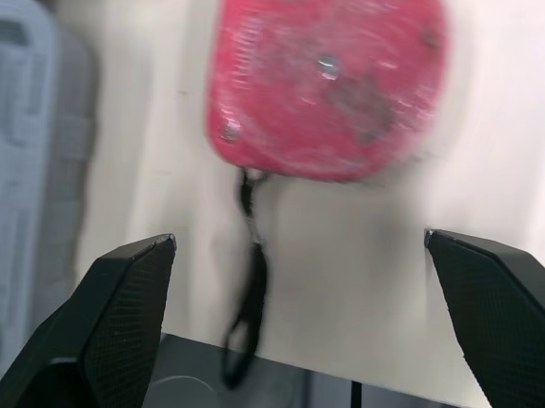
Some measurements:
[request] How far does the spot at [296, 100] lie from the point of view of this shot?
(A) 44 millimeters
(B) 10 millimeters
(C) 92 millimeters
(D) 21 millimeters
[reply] (C) 92 millimeters
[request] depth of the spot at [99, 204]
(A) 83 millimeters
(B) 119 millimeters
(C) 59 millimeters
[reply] (B) 119 millimeters
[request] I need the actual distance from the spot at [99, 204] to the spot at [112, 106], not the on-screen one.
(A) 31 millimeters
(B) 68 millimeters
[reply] (A) 31 millimeters
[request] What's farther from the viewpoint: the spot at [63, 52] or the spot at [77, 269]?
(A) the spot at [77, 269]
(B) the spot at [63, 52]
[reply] (A) the spot at [77, 269]
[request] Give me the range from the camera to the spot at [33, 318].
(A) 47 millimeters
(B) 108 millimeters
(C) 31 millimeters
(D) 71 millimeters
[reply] (B) 108 millimeters
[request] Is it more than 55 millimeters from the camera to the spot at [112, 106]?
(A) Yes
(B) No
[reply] (A) Yes
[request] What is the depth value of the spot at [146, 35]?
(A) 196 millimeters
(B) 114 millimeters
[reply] (B) 114 millimeters
